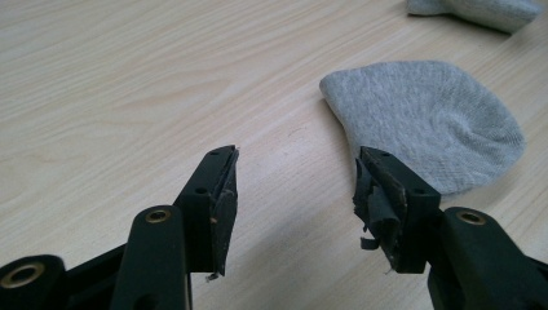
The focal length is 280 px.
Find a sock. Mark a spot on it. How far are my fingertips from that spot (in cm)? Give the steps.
Where the fingertips would meet: pixel (298, 173), depth ≈ 11.4 cm
Sock: pixel (415, 110), depth ≈ 14.4 cm
Forward = object depth - fingertip depth = 14.4 - 11.4 = 3.0 cm
Right of the fingertips ≈ 6.3 cm
Down from the fingertips ≈ -3.1 cm
Distance = √(forward² + right² + down²) = √(3.0² + 6.3² + (-3.1)²) = 7.6 cm
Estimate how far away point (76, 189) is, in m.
0.144
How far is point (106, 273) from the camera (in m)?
0.062
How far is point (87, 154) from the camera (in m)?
0.155
